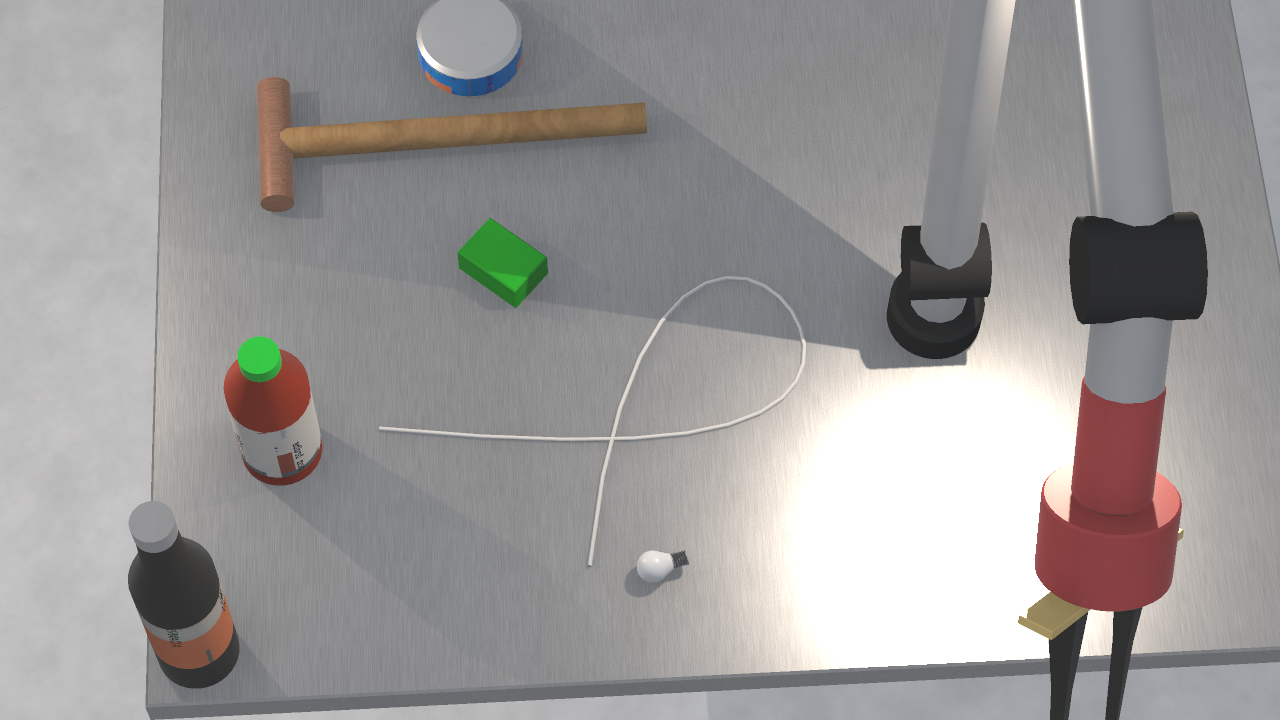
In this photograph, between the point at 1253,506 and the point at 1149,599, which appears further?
the point at 1253,506

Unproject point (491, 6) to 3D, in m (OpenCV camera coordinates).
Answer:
(-0.120, -0.286, 2.241)

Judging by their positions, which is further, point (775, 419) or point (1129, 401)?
point (775, 419)

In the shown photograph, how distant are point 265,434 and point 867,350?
471 mm

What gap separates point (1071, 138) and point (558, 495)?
0.52m

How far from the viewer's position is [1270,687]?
2732 mm

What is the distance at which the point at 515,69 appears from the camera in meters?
2.24

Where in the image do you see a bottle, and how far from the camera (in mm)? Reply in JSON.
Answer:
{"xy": [180, 600], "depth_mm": 1877}

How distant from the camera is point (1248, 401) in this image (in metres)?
2.12

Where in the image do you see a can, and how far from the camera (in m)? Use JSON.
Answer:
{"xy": [469, 46], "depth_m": 2.224}

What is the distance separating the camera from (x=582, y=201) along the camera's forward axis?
2.20 m

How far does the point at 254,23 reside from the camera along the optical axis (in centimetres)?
227.4

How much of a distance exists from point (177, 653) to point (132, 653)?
816mm

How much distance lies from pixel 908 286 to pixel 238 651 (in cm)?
56.2

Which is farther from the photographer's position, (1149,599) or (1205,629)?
(1205,629)

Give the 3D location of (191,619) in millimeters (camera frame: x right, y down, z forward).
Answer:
(-308, 178, 1898)

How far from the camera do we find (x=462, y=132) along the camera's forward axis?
2200 millimetres

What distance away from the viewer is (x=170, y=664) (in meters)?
1.97

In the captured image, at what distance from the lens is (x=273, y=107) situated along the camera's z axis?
2.21 metres
